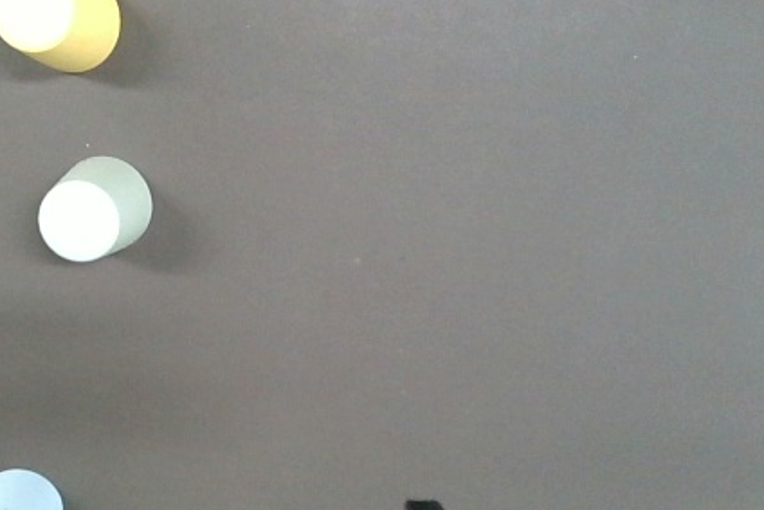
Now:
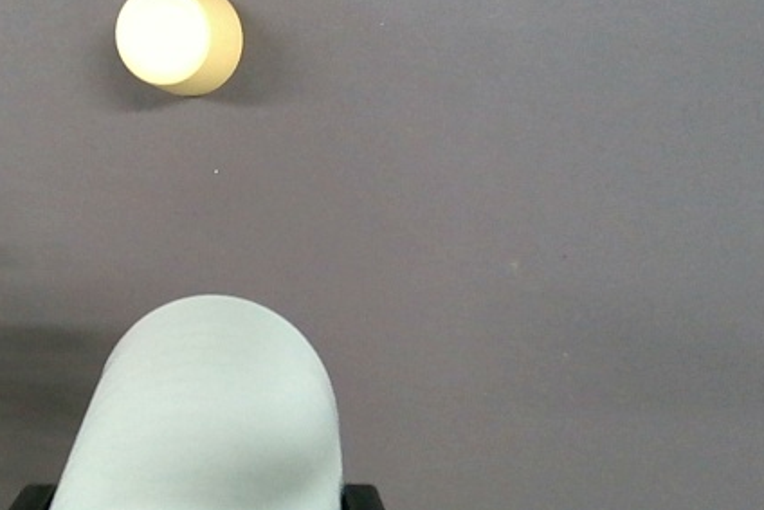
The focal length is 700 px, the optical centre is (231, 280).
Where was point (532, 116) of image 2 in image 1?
[379, 125]
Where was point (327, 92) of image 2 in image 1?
[194, 83]
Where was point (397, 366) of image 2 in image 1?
[244, 347]
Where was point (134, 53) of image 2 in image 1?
[3, 19]
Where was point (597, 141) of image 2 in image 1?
[436, 154]
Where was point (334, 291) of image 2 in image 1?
[190, 269]
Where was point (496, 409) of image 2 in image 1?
[334, 397]
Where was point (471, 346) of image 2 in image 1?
[313, 335]
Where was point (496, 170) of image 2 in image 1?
[344, 171]
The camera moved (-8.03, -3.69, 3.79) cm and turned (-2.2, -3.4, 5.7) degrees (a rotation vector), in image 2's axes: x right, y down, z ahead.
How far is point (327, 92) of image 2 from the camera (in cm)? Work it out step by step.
In image 1: (194, 83)
Lens distortion: small
With the camera's turn undone = (194, 83) rotated by (2.2, 3.4, -5.7) degrees = (214, 57)
Parallax in x = 214 - 327 = -113 px
Pixels from centre = 214 - 231 = -17 px
Depth = (focal length · move right - pixels from centre · move ahead) / parallax = (700 · (-8.03) - (-17) · 3.79) / (-113) = (-5621 - (-64.43)) / (-113) = -5556.57 / (-113) = 49.2 cm
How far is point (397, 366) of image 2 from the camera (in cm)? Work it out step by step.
In image 1: (244, 347)
Lens distortion: small
With the camera's turn undone = (244, 347) rotated by (2.2, 3.4, -5.7) degrees = (291, 316)
Parallax in x = 291 - 397 = -106 px
Pixels from centre = 291 - 231 = 60 px
Depth = (focal length · move right - pixels from centre · move ahead) / parallax = (700 · (-8.03) - 60 · 3.79) / (-106) = (-5621 - 227.4) / (-106) = -5848.4 / (-106) = 55.2 cm
